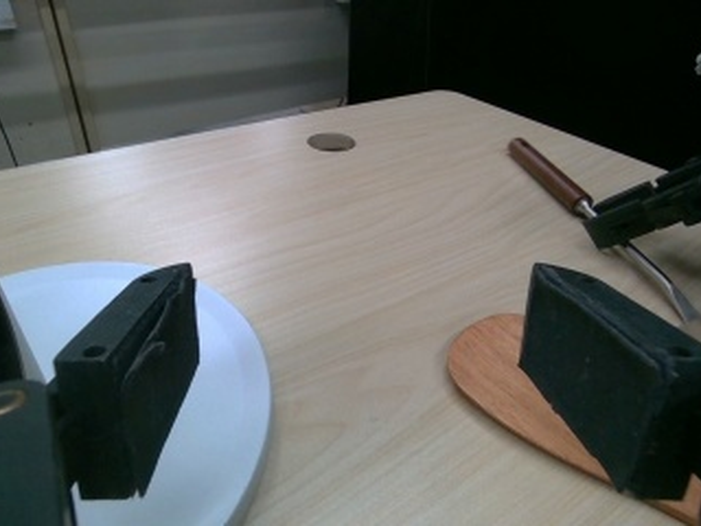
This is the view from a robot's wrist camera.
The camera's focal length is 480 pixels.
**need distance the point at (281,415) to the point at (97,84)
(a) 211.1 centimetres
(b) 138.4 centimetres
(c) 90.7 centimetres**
b

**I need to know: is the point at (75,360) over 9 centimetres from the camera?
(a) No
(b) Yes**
a

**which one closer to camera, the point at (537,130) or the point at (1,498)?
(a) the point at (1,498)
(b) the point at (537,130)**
a

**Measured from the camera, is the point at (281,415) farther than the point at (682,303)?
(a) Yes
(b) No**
b

